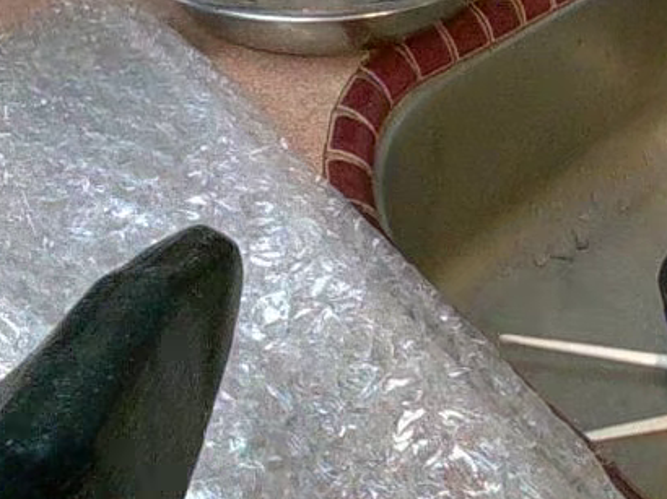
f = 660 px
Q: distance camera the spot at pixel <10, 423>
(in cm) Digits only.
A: 6
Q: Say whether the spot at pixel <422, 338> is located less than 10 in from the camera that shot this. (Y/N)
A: Y.
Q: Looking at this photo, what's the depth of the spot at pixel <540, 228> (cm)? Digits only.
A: 36
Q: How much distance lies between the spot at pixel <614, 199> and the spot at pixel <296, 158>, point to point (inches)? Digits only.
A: 10
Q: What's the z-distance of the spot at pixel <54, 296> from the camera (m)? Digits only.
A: 0.16
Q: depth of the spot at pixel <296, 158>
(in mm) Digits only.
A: 186
